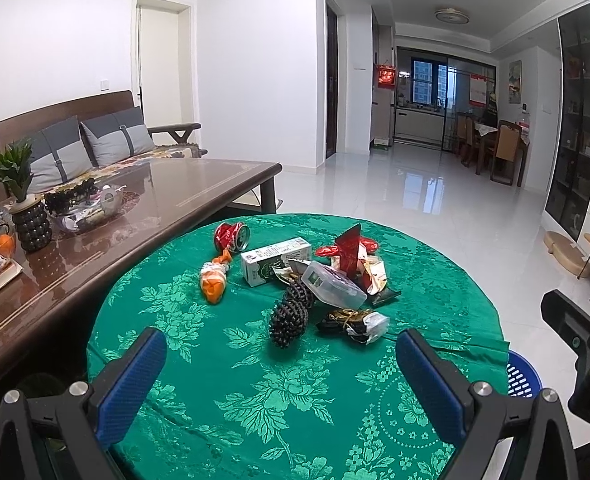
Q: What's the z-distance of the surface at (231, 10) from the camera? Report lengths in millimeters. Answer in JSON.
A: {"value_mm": 2124}
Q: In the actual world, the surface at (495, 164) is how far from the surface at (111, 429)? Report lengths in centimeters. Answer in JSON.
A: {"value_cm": 443.2}
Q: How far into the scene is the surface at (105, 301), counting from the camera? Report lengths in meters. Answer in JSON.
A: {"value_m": 0.381}
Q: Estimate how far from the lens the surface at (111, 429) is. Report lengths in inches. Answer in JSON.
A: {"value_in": 2.1}
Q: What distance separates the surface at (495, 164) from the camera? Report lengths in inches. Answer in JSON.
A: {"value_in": 123.5}
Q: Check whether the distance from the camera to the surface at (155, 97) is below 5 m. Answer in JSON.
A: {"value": true}
